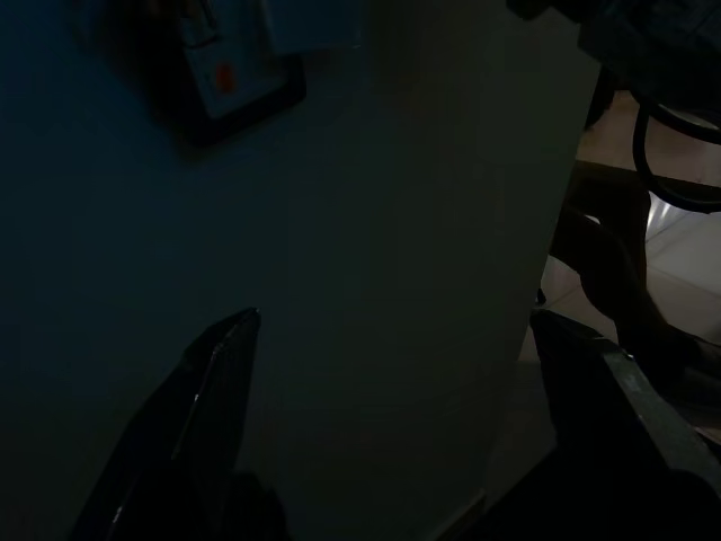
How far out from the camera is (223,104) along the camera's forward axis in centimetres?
23.4

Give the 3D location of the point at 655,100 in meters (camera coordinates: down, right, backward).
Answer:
(-0.071, 0.120, -0.193)

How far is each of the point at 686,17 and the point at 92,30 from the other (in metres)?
0.239

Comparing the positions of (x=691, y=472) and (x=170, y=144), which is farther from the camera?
(x=170, y=144)

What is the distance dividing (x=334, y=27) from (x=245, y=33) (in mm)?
51

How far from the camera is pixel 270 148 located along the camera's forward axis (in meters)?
0.274

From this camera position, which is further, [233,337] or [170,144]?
[170,144]

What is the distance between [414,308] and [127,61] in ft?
0.997

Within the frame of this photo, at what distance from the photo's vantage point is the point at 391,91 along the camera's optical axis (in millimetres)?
305

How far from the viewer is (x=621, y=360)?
8.2 cm

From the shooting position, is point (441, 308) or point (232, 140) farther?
point (441, 308)

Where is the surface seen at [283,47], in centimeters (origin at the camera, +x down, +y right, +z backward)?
(-11.4, -4.3, -23.7)

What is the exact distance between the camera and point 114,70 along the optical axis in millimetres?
212

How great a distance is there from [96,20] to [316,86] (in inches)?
4.44

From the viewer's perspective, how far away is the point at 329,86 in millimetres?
276

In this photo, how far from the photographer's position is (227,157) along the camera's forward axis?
0.857 feet

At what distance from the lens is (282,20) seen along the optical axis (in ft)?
0.757

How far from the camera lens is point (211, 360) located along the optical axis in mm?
85

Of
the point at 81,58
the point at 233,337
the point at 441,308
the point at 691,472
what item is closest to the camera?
the point at 691,472

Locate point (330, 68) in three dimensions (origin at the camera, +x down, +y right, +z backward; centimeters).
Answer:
(-11.8, -2.1, -27.1)

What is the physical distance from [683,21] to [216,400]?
203 mm

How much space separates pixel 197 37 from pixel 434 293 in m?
0.306

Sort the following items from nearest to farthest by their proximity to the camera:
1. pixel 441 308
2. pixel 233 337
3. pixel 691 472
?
1. pixel 691 472
2. pixel 233 337
3. pixel 441 308
